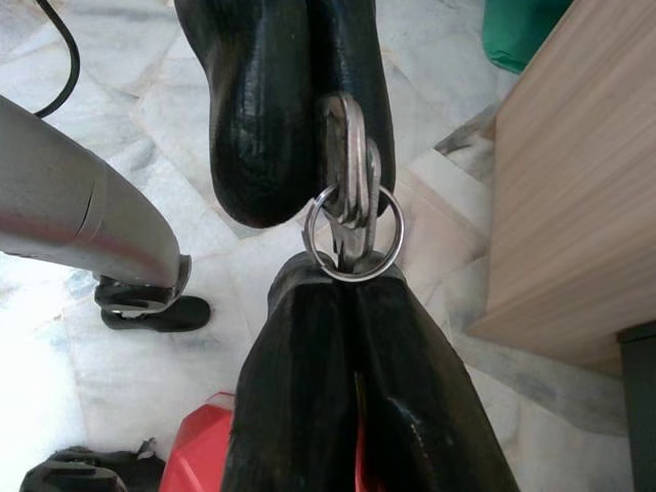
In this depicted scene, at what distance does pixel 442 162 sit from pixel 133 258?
2.762ft

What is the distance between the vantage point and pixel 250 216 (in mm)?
73

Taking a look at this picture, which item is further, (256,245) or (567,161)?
(256,245)

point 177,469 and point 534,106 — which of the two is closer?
point 177,469

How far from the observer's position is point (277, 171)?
0.07 metres

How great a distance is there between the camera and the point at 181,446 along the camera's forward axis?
1.120 feet

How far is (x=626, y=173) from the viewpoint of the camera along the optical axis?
0.52 metres

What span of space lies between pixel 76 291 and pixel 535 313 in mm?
843

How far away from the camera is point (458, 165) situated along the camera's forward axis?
1.05 meters

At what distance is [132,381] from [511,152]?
88.6 cm

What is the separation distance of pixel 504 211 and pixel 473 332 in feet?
0.86

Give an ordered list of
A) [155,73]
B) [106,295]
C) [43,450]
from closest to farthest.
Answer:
[106,295], [43,450], [155,73]

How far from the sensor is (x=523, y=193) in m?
0.79

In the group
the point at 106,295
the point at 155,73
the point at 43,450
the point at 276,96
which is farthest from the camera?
the point at 155,73

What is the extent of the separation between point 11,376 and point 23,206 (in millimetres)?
598

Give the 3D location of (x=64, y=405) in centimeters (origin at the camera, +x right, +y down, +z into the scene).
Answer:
(-44.7, 27.9, 68.9)

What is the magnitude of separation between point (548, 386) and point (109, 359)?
0.89 metres

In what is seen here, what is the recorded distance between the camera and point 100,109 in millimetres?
962

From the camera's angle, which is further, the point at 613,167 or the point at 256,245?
the point at 256,245

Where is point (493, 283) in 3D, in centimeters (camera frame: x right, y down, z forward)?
(33.0, 8.4, 81.3)

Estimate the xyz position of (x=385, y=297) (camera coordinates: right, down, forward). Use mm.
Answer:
(10, 10, 69)

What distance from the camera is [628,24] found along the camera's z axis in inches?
23.67

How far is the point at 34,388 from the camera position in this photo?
0.69 m
